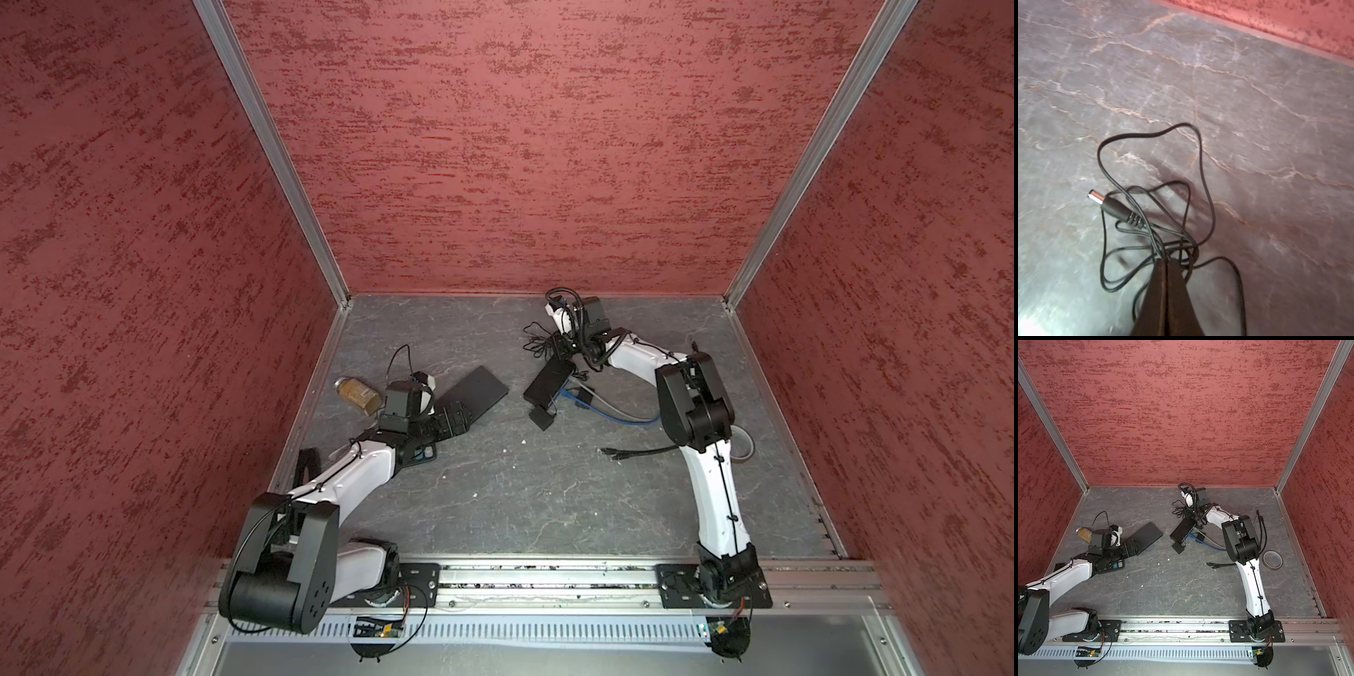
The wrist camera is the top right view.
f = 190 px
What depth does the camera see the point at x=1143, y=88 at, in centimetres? 18.3cm.
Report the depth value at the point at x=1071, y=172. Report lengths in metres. 0.159m.
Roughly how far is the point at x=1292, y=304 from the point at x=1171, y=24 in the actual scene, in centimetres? 25.8cm.
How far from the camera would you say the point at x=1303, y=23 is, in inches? 7.7in.
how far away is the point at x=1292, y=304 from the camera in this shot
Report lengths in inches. 4.9in.
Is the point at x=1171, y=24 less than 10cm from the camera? No.
